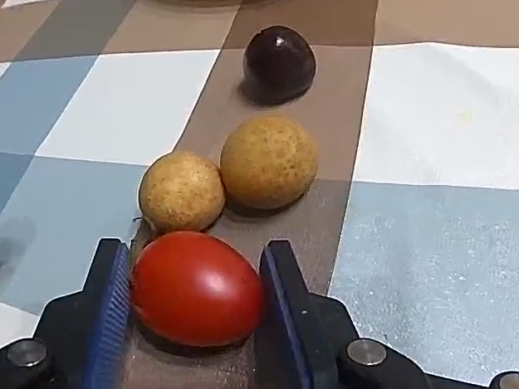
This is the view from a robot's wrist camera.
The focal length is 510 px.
Question: Turn the image a quarter turn anticlockwise: which of the red tomato located at (194, 291) or the dark round fruit located at (277, 59) is then nearer the right-hand edge?
Answer: The red tomato

Question: In the camera image, which one lacks the other on its right side: the dark round fruit located at (277, 59) or the red tomato located at (194, 291)?
Answer: The dark round fruit

Question: If they were matching objects, which would take up fewer pixels in this wrist-camera shot, the dark round fruit located at (277, 59) or the red tomato located at (194, 291)?
Answer: The dark round fruit

Question: If they were matching objects, which would take up more pixels in this wrist-camera shot, the red tomato located at (194, 291) or the dark round fruit located at (277, 59)?
Answer: The red tomato

